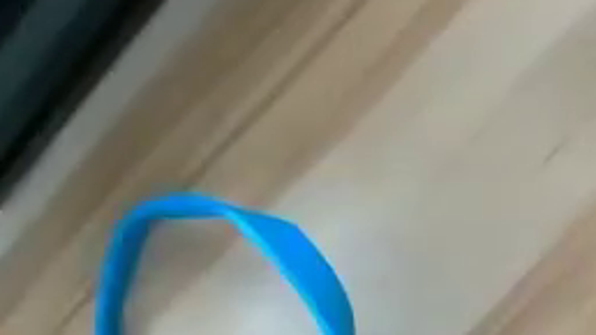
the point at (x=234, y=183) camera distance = 0.13 m
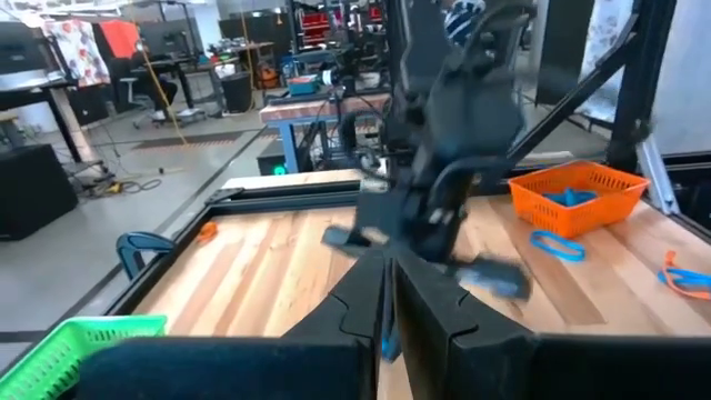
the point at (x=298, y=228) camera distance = 0.60 m
